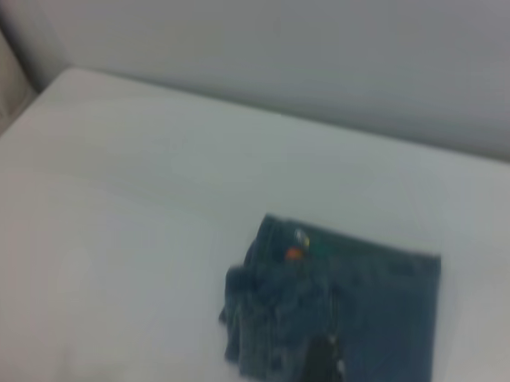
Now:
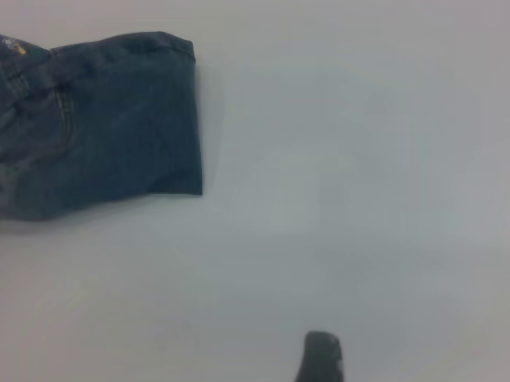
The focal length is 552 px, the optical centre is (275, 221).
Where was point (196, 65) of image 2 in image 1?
[444, 280]
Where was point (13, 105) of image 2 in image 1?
[298, 298]
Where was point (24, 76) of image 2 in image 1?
[309, 277]
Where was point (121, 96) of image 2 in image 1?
[377, 306]
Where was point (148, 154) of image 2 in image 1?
[391, 366]
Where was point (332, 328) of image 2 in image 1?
out of view
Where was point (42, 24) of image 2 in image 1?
[325, 208]
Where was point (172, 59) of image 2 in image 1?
[424, 279]
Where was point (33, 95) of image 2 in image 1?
[313, 292]
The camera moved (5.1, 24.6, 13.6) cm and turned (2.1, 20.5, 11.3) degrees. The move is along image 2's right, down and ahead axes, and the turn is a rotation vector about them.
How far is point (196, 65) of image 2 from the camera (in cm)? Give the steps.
Same point in image 1: (444, 280)
Lens distortion: small
With the camera's turn undone = (444, 280) rotated by (-2.1, -20.5, -11.3) degrees = (253, 284)
Disparity in y = 284 - 65 = 219 px
Pixels from centre = 284 - 221 = 63 px
Depth = (focal length * move down - pixels from centre * move ahead) / disparity = (552 * 24.6 - 63 * 13.6) / 219 = (13579.2 - 856.8) / 219 = 12722.4 / 219 = 58.1 cm
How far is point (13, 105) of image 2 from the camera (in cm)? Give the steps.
Same point in image 1: (298, 298)
Lens distortion: small
With the camera's turn undone = (298, 298) rotated by (-2.1, -20.5, -11.3) degrees = (113, 337)
Disparity in y = 337 - 105 = 232 px
Pixels from centre = 337 - 221 = 116 px
Depth = (focal length * move down - pixels from centre * move ahead) / disparity = (552 * 24.6 - 116 * 13.6) / 232 = (13579.2 - 1577.6) / 232 = 12001.6 / 232 = 51.7 cm
